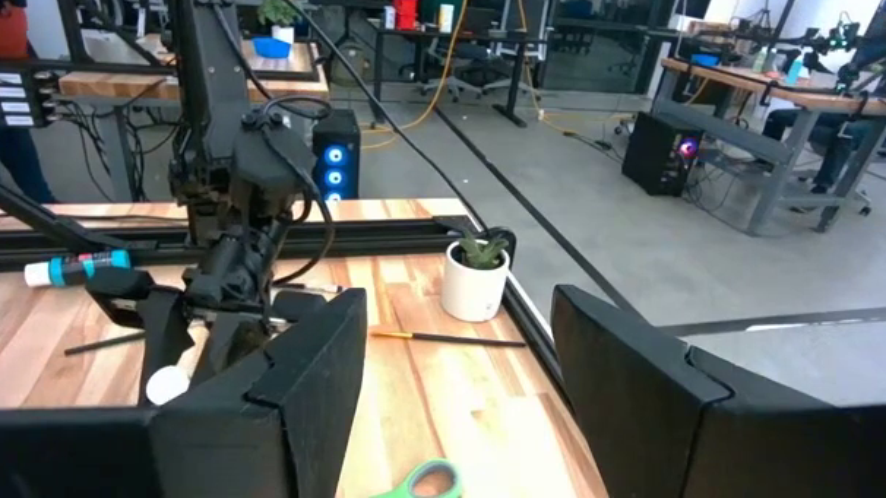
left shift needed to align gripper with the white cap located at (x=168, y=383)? yes
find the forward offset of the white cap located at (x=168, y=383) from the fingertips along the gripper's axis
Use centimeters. 17.9
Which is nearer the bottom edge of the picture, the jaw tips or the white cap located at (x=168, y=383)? the white cap located at (x=168, y=383)
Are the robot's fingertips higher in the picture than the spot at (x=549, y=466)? yes
